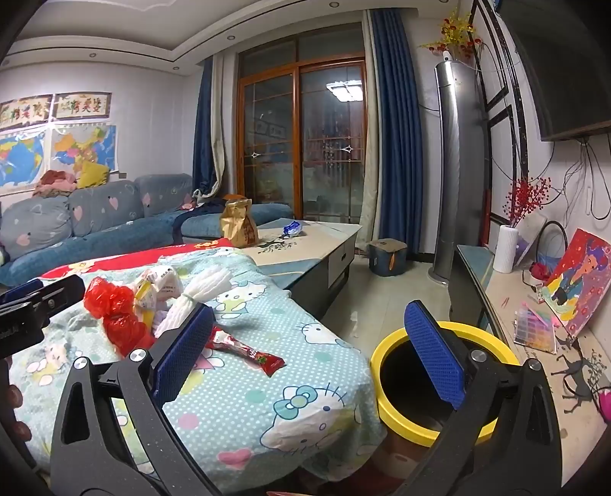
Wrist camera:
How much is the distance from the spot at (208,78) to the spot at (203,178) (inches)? 56.9 in.
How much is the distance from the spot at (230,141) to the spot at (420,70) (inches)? 92.7 in.
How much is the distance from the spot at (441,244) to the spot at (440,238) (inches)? 2.0 in.
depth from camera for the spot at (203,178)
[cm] 261.0 cm.
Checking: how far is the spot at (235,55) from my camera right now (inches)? 90.6 in.
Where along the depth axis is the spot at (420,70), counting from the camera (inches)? 61.1 in.
